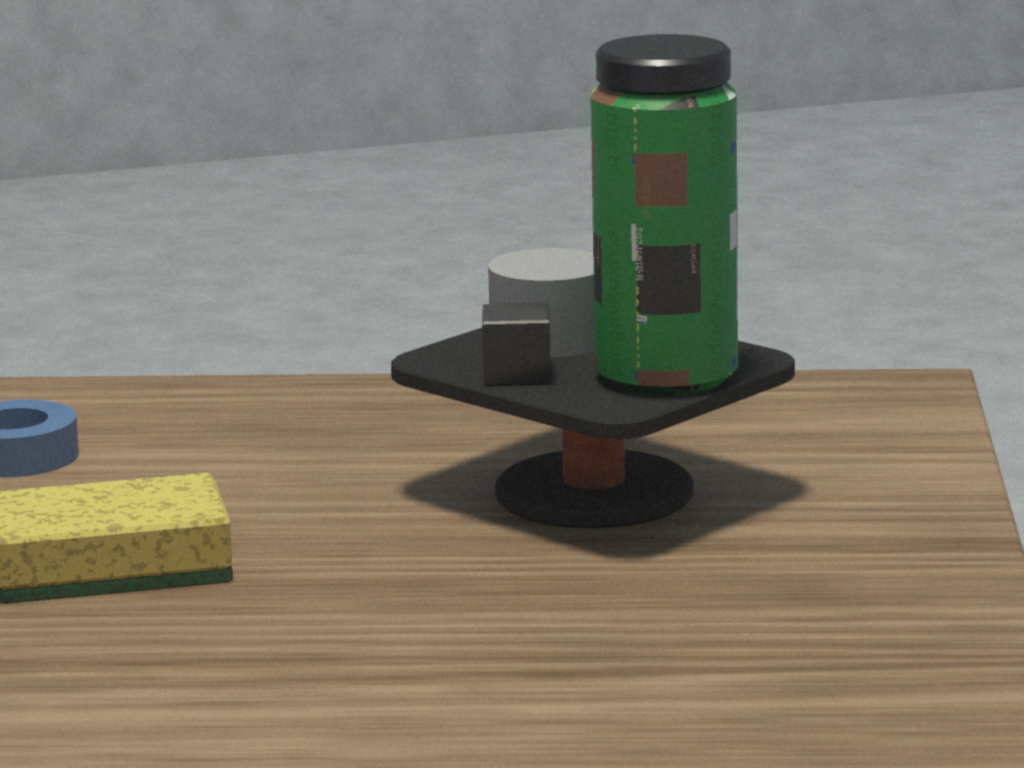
Query: So how far is the block at (x=516, y=344) from point (x=67, y=514) in m? Digits only.
Result: 0.20
Query: What's the depth to the block at (x=516, y=344) in m? Digits only.
Result: 1.42
Query: Measure the straight-line distance from point (x=1009, y=543) to the jar at (x=664, y=214). In m, please. Digits only.
Result: 0.21
Query: Along the viewing direction, how far away is the jar at (x=664, y=214) in m? Digits only.
Result: 1.38
Query: Relative to the camera, is point (x=323, y=189) nearer than point (x=205, y=570)?
Result: Nope.
Query: closer to camera: point (x=1009, y=543) or point (x=17, y=288)?
Result: point (x=1009, y=543)
Query: please estimate depth for point (x=652, y=613)
In m, please. Digits only.
Result: 1.34
Query: What's the as-the-crow-flies distance from point (x=205, y=570) to point (x=40, y=483) in m? Digits only.
Result: 0.16
